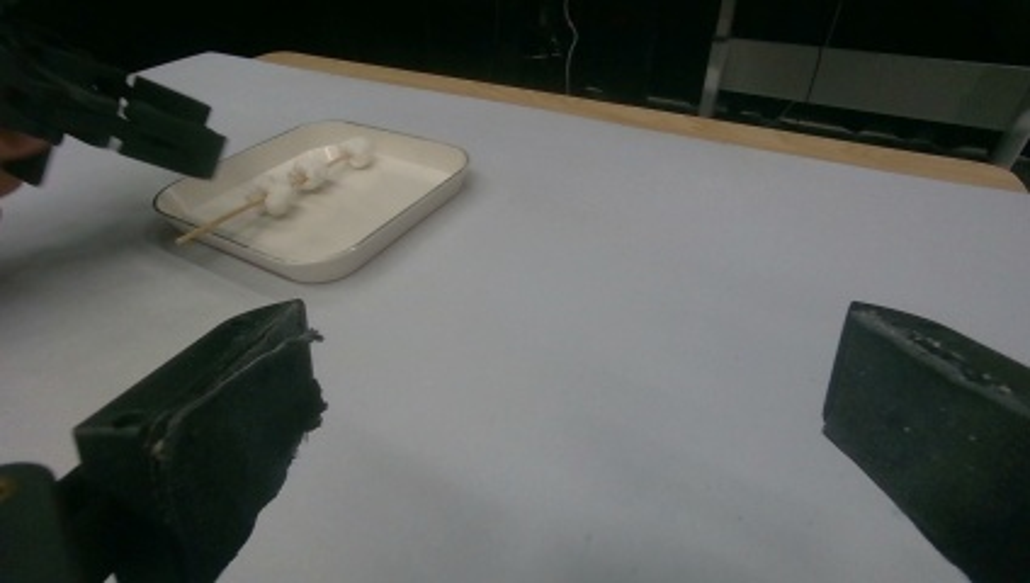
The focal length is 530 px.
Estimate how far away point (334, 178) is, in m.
0.361
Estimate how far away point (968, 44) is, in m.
1.288
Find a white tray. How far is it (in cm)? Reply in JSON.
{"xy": [312, 244], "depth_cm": 29.7}
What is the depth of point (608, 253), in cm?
28.8
